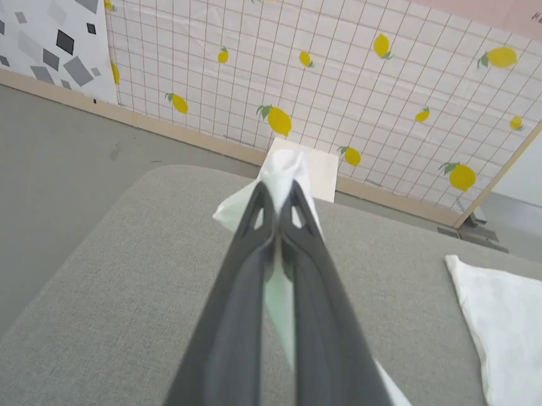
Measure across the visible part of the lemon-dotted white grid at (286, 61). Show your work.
Actual span: about 123.3 cm
Edge pixels: (115, 9), (527, 135)
Span in pixels = sqrt((527 - 115)^2 + (135 - 9)^2) = 431 px
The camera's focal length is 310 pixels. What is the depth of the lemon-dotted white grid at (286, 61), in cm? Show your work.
Depth = focal length * actual span / span in pixels = 310 * 123.3 / 431 = 88.7 cm
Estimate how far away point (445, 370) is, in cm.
33.3
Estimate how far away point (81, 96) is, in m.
1.164
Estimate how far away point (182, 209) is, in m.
0.456
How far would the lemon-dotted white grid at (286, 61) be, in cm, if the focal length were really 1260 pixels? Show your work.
Depth = focal length * actual span / span in pixels = 1260 * 123.3 / 431 = 360.5 cm
